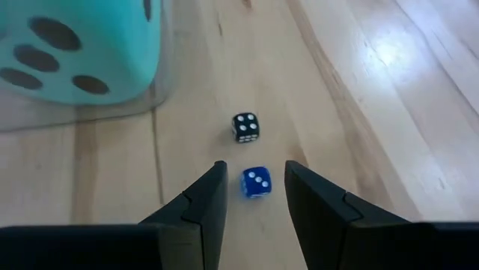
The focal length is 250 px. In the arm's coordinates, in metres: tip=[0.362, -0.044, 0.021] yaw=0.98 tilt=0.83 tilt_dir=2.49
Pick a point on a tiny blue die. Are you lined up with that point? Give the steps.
Tiny blue die: pixel (255, 184)
Where the gripper would land if it went straight down: (255, 187)
Error right in the image: about 0.000 m
Error up in the image: about 0.001 m
Image right, in the arm's axes = (cos(yaw), sin(yaw)) = (cos(0.98), sin(0.98)) = (0.557, 0.830)
Image up, in the arm's axes = (-sin(yaw), cos(yaw)) = (-0.830, 0.557)
Move = error right * image right + error up * image up = 0.000 * (0.557, 0.830) + 0.001 * (-0.830, 0.557) = (-0.001, 0.001) m
New position = tip + move = (0.362, -0.044) + (-0.001, 0.001) = (0.361, -0.043) m
Distance to move = sqrt((-0.001)^2 + 0.001^2) = 0.001 m
Lined up (within 0.02 m)? 0.001 < 0.02, so yes
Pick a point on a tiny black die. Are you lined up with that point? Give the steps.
Tiny black die: pixel (245, 127)
Where the gripper would land if it went straight down: (255, 187)
Error right in the image: about -0.004 m
Error up in the image: about 0.033 m
Image right, in the arm's axes = (cos(yaw), sin(yaw)) = (cos(0.98), sin(0.98)) = (0.557, 0.830)
Image up, in the arm's axes = (-sin(yaw), cos(yaw)) = (-0.830, 0.557)
Move = error right * image right + error up * image up = -0.004 * (0.557, 0.830) + 0.033 * (-0.830, 0.557) = (-0.030, 0.015) m
New position = tip + move = (0.362, -0.044) + (-0.030, 0.015) = (0.332, -0.029) m
Distance to move = sqrt((-0.030)^2 + 0.015^2) = 0.034 m
Lined up (within 0.02 m)? 0.034 >= 0.02, so no
